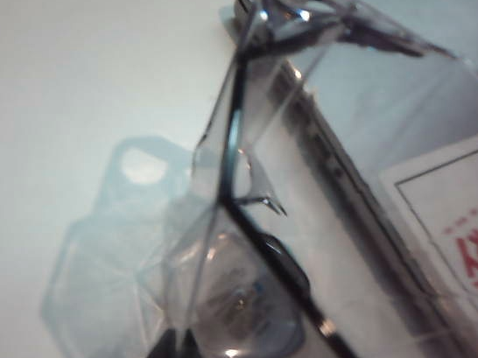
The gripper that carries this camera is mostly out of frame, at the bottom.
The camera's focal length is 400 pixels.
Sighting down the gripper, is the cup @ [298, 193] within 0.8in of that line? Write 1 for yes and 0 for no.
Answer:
0
